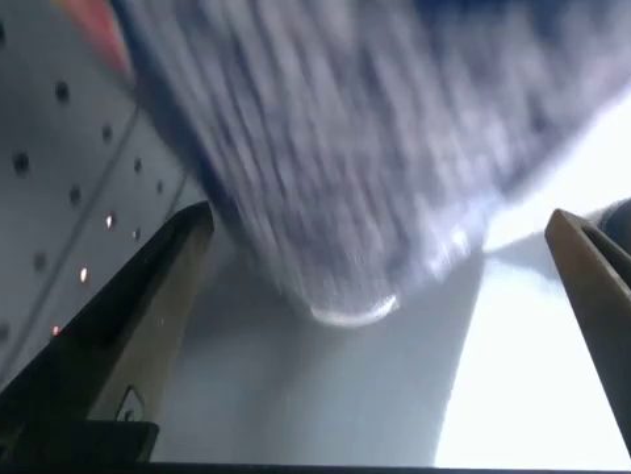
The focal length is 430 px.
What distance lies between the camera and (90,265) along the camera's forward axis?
166 millimetres

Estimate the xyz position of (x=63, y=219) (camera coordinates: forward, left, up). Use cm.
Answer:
(14.7, 8.3, 0.6)

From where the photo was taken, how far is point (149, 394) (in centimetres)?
8.9

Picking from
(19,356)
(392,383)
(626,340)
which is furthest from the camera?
(392,383)

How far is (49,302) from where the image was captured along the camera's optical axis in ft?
0.499

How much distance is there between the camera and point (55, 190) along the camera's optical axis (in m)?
0.140

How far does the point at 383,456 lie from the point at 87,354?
0.473ft

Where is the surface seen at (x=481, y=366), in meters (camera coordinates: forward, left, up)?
(0.199, -0.079, -0.062)

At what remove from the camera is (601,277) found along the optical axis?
9.4 centimetres

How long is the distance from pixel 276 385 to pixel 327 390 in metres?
0.023

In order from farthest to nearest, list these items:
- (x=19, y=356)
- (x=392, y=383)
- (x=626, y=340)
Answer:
1. (x=392, y=383)
2. (x=19, y=356)
3. (x=626, y=340)

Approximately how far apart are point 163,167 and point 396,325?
12.9 centimetres

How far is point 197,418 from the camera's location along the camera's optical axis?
17.7cm

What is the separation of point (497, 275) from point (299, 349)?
0.106 metres

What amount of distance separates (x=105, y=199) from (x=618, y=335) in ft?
0.544

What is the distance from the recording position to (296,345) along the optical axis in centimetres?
19.4

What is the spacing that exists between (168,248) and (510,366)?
17.2 cm

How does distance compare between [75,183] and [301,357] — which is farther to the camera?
[301,357]

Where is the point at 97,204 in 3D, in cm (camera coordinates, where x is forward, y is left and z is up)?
(16.1, 7.9, 1.2)

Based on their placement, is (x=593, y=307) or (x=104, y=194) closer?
(x=593, y=307)

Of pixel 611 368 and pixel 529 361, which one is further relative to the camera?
pixel 529 361

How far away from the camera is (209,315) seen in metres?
0.195

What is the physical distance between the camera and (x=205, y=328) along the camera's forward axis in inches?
7.53
